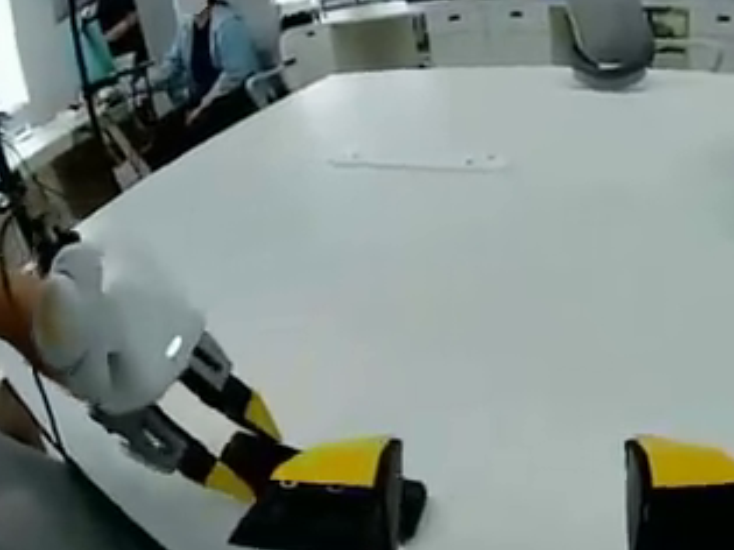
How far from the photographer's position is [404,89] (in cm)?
107.4

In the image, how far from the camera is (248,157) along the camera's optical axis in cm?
90.9

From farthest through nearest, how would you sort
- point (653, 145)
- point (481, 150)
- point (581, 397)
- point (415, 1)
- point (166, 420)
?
point (415, 1)
point (481, 150)
point (653, 145)
point (581, 397)
point (166, 420)

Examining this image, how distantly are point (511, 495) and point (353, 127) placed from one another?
774 mm

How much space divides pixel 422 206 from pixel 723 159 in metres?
0.411

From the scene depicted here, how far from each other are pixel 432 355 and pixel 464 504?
137mm

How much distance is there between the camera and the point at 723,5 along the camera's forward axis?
1633 millimetres

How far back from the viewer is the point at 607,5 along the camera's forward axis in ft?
4.207

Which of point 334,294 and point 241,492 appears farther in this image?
point 334,294

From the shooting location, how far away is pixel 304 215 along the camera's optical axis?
2.122 feet

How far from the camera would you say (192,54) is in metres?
2.220

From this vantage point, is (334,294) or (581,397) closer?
(581,397)

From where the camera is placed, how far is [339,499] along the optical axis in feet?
0.314

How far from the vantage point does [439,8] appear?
2574mm

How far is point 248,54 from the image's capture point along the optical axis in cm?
221.8

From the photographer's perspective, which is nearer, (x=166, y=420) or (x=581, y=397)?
(x=166, y=420)

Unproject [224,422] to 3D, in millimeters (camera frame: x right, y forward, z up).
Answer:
(-121, 379, -119)

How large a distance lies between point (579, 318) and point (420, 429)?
0.525 ft

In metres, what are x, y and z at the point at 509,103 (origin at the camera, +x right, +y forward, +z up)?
(0.257, 0.853, 0.321)

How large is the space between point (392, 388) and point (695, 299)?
0.855 feet

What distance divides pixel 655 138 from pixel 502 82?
18.02 inches

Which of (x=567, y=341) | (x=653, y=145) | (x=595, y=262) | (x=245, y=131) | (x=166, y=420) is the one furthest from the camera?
(x=245, y=131)

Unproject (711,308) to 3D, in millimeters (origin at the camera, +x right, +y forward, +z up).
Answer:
(277, 331, -35)
